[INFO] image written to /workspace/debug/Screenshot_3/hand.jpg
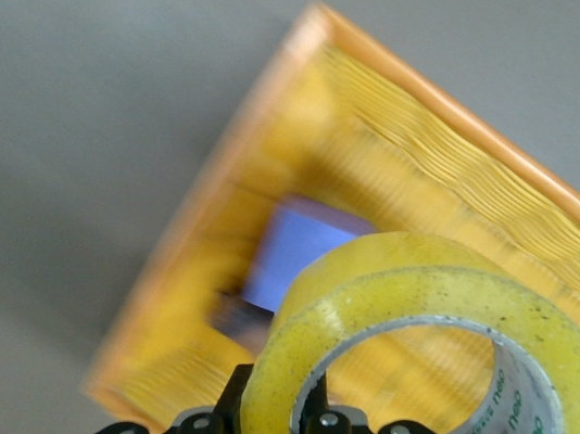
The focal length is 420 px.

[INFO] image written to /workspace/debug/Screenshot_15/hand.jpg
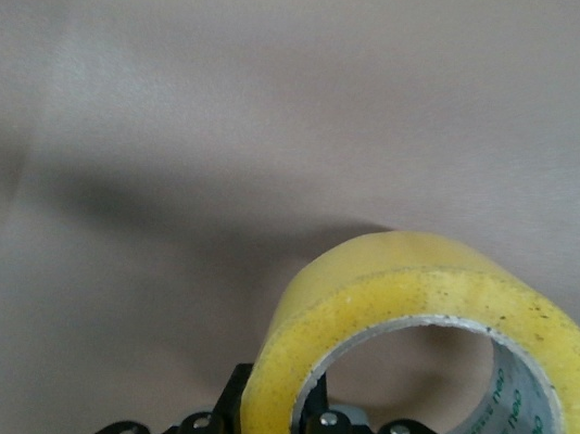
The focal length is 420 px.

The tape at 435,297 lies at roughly 111 mm from the camera.
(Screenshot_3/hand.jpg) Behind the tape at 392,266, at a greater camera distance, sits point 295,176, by 172 mm.
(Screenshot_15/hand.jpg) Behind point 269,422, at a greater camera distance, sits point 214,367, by 71 mm.
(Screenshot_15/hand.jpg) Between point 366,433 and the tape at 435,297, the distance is 43 mm.
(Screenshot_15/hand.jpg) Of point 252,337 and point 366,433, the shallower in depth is point 366,433.
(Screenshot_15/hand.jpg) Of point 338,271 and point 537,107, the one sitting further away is point 537,107.
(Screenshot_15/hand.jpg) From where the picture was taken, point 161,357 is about 196 mm away.
